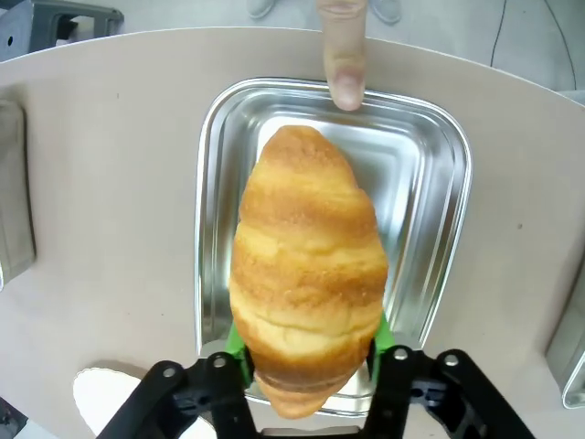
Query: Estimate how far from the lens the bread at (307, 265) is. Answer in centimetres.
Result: Estimated at 10.0 centimetres.
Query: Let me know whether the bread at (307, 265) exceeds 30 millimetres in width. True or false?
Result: true
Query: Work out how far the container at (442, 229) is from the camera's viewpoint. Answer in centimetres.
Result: It's roughly 15.3 centimetres from the lens.
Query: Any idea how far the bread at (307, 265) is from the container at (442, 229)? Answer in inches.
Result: 3.5 inches
